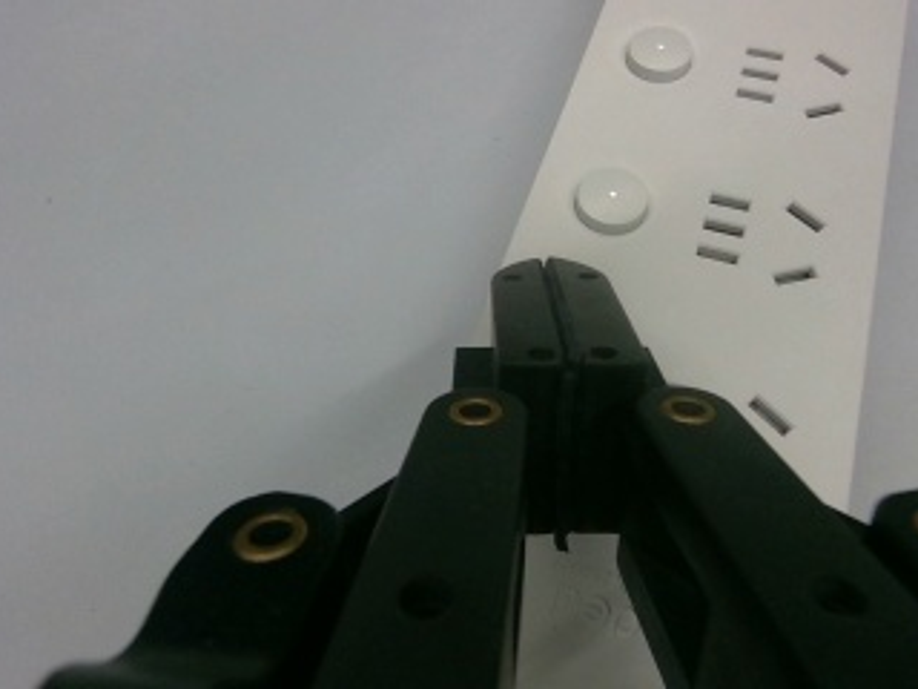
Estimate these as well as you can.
The camera sees the strip at x=753, y=173 at a depth of 5.1 inches.
The breadth of the round button at x=612, y=199 is about 0.6 inches.
From the viewpoint of this photo, the round button at x=612, y=199 is 5.1 inches away.
From the round button at x=612, y=199 to the strip at x=753, y=173 it is 1.2 inches.
